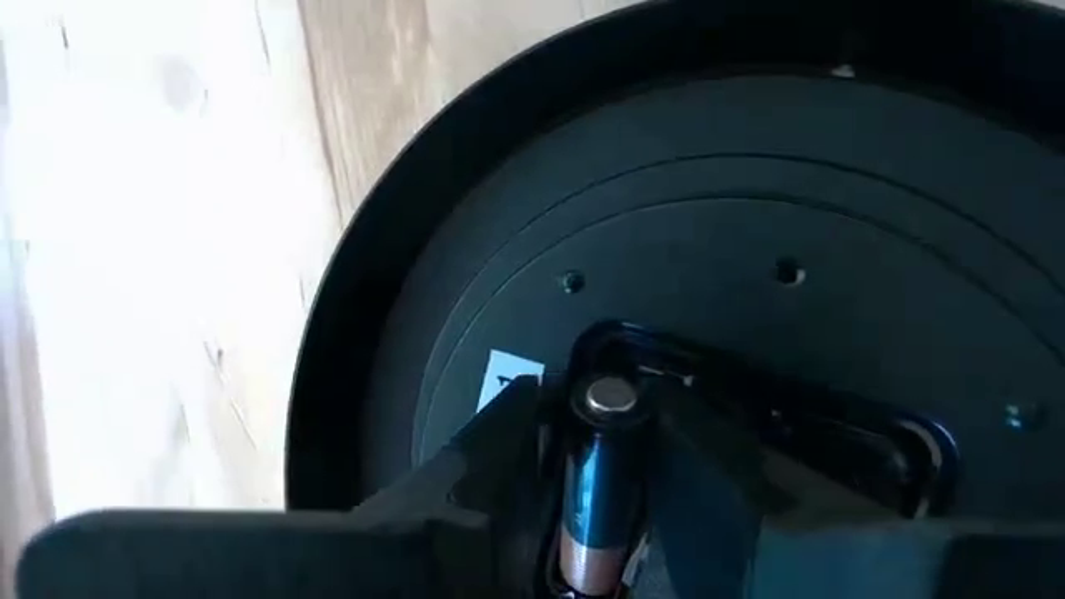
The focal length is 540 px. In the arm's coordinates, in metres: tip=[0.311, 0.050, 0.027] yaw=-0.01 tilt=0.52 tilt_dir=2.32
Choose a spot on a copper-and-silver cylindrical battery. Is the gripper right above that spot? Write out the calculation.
Copper-and-silver cylindrical battery: at (594, 485)
Spot straight below the gripper: (585, 397)
Offset right in the image ≈ 0.007 m
Offset up in the image ≈ -0.012 m
Image right, in the arm's axes = (cos(yaw), sin(yaw)) = (cos(-0.01), sin(-0.01)) = (1.000, -0.010)
Image up, in the arm's axes = (-sin(yaw), cos(yaw)) = (0.010, 1.000)
Move = offset right × image right + offset up × image up = 0.007 × (1.000, -0.010) + (-0.012) × (0.010, 1.000) = (0.007, -0.012) m
Target = tip + move = (0.311, 0.050) + (0.007, -0.012) = (0.318, 0.038) m
Length of the move = √(0.007² + (-0.012)²) = 0.014 m
Lined up (within 0.02 m)? 0.014 < 0.02, so yes
